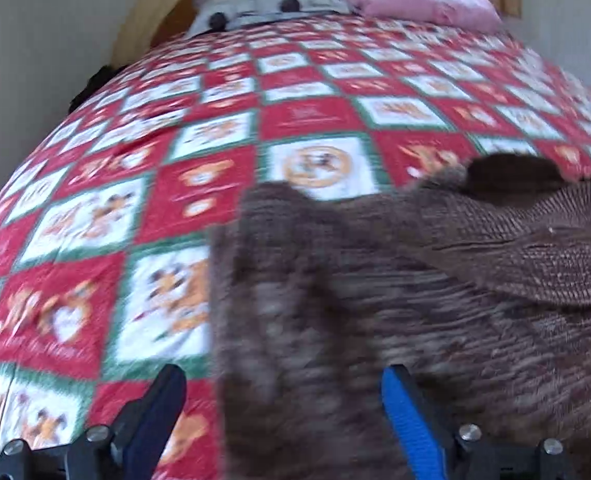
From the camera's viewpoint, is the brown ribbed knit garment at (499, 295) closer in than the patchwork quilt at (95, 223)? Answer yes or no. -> Yes.
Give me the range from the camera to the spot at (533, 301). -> 11.4 cm.
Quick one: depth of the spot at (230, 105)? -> 33.1 cm.
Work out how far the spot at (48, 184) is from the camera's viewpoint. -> 29.1 cm.
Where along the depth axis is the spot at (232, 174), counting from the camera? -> 22.4 cm.
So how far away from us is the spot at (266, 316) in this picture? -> 12.3 cm.
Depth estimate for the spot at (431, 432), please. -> 6.5 cm.
